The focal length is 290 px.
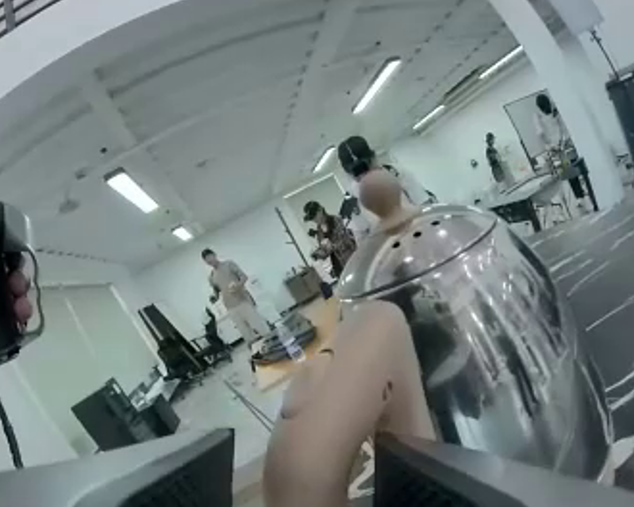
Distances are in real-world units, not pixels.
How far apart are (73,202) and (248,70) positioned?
195.3cm

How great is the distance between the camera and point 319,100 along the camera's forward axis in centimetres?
386.3

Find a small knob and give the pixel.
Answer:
[375,194]

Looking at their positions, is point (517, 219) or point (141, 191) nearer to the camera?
point (517, 219)

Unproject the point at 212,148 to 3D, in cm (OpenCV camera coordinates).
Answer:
(-132.4, -136.2, 355.1)

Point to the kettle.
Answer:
(465,325)

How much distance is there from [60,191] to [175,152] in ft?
4.285

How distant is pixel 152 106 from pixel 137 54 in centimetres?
64.4

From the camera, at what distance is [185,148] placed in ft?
10.326

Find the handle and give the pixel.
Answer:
(342, 461)

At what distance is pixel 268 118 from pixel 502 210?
2.972m

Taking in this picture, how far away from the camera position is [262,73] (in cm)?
267.4

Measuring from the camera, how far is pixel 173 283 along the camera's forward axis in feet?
17.228

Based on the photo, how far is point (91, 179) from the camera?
2470 millimetres

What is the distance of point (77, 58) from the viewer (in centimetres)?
112.1

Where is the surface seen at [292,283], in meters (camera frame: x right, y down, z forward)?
(-0.468, 0.575, 5.600)

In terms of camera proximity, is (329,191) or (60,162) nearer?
(60,162)

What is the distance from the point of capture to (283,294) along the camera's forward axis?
218.96 inches

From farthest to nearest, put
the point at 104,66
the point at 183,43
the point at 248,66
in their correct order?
the point at 248,66 > the point at 183,43 > the point at 104,66

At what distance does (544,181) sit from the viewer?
1.848 m
